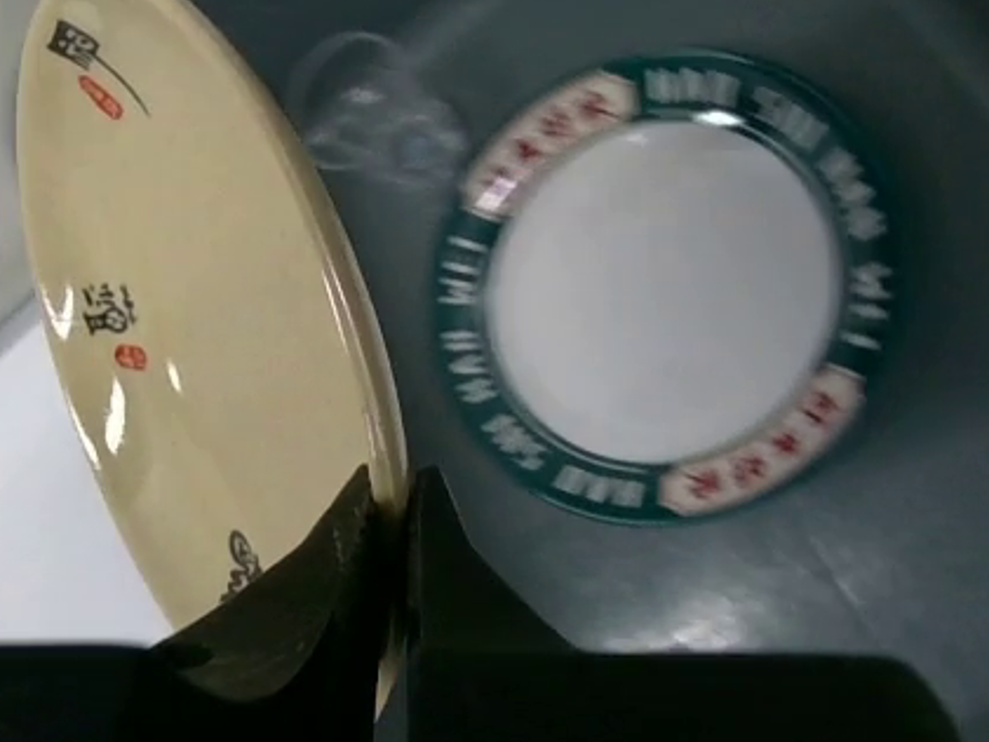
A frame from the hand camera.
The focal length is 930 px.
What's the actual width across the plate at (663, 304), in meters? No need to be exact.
0.19 meters.
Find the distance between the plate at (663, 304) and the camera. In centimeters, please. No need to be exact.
39 centimeters.
